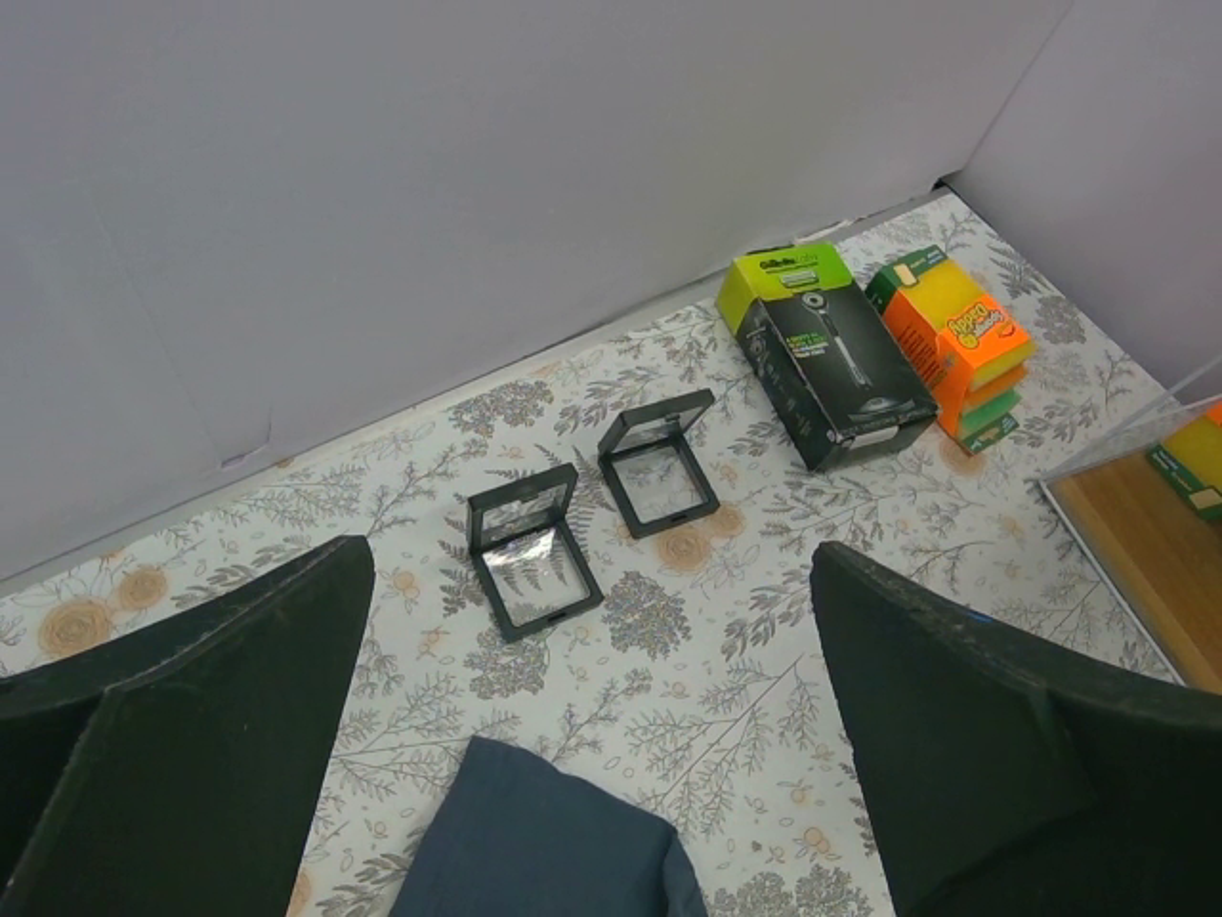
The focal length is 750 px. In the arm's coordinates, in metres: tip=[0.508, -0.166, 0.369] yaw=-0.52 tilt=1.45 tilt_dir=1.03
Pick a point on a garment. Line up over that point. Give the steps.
Garment: at (524, 841)
Where the gripper would land: (506, 796)
Error right in the image ≈ 0.011 m
Error up in the image ≈ -0.020 m
Image right, in the arm's axes = (cos(yaw), sin(yaw)) = (cos(-0.52), sin(-0.52)) = (0.868, -0.497)
Image up, in the arm's axes = (-sin(yaw), cos(yaw)) = (0.497, 0.868)
Move = error right * image right + error up * image up = 0.011 * (0.868, -0.497) + (-0.020) * (0.497, 0.868) = (0.000, -0.023) m
Target = tip + move = (0.508, -0.166) + (0.000, -0.023) = (0.508, -0.189) m
Length of the move = sqrt(0.000^2 + (-0.023)^2) = 0.023 m
Lined up to begin with (within 0.02 m)? 0.023 >= 0.02, so no
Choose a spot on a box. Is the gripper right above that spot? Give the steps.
Box: at (850, 402)
Where the gripper would land: (506, 796)
Error right in the image ≈ 0.202 m
Error up in the image ≈ 0.233 m
Image right, in the arm's axes = (cos(yaw), sin(yaw)) = (cos(-0.52), sin(-0.52)) = (0.868, -0.497)
Image up, in the arm's axes = (-sin(yaw), cos(yaw)) = (0.497, 0.868)
Move = error right * image right + error up * image up = 0.202 * (0.868, -0.497) + 0.233 * (0.497, 0.868) = (0.291, 0.102) m
Target = tip + move = (0.508, -0.166) + (0.291, 0.102) = (0.799, -0.064) m
Length of the move = sqrt(0.291^2 + 0.102^2) = 0.308 m
Lined up (within 0.02 m)? 0.308 >= 0.02, so no
